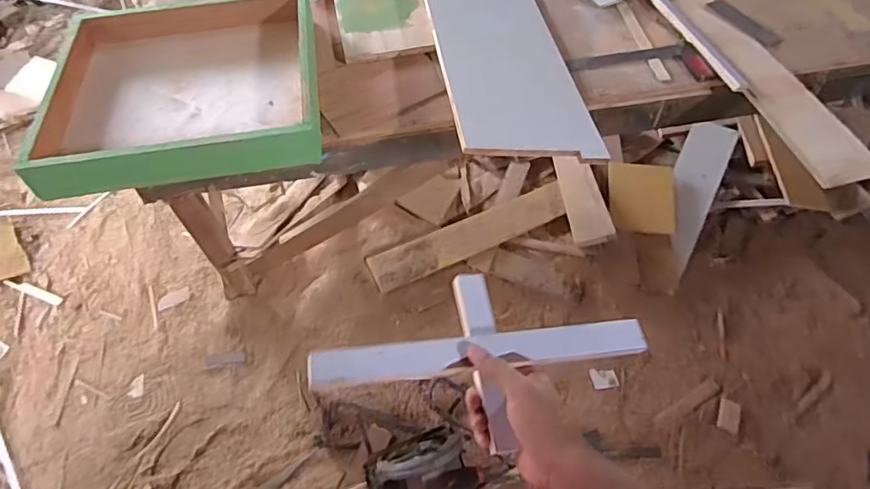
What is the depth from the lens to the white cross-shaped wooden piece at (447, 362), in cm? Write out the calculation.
Edge pixels: (309, 385), (646, 343)
Real size across the line of sight ≈ 36.8 cm
Size in the image = sqrt((646 - 309)^2 + (385 - 343)^2) = 340 px
Focal length ≈ 540 px
Distance from the camera = focal length * real size / size in the image = 540 * 36.8 / 340 = 58.4 cm
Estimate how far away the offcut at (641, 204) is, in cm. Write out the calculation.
Edge pixels: (642, 164), (642, 234)
Real size across the line of sight ≈ 23.6 cm
Size in the image = 234 - 164 = 70 px
Distance from the camera = focal length * real size / size in the image = 540 * 23.6 / 70 = 182.1 cm
